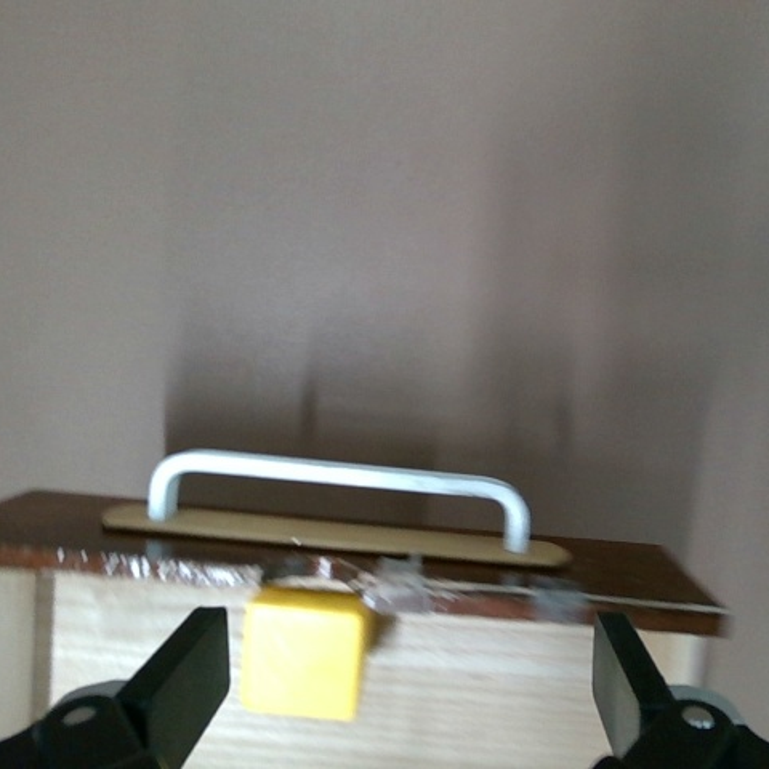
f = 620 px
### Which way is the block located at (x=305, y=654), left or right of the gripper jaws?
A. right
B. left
B.

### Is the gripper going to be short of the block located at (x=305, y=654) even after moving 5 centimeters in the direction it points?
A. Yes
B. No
A.

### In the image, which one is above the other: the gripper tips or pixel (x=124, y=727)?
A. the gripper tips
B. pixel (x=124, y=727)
A.

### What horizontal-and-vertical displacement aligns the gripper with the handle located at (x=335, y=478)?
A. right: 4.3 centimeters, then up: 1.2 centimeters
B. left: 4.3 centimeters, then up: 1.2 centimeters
B.

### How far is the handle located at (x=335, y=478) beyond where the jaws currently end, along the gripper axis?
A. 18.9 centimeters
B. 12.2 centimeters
B.

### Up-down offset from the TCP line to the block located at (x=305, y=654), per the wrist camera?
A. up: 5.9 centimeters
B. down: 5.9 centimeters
B.

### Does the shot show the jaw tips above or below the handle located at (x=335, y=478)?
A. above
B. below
B.

